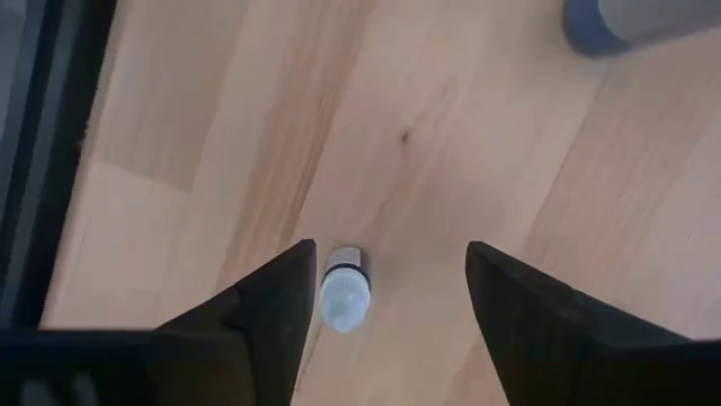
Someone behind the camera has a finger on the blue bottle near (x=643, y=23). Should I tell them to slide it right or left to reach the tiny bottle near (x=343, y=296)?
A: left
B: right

A

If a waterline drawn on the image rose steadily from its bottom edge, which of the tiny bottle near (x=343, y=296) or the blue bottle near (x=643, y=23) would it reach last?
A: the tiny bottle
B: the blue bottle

B

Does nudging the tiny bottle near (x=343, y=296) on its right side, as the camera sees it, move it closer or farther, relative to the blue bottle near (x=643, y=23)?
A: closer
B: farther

B

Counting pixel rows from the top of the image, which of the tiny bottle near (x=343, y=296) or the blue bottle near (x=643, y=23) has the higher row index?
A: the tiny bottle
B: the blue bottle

A

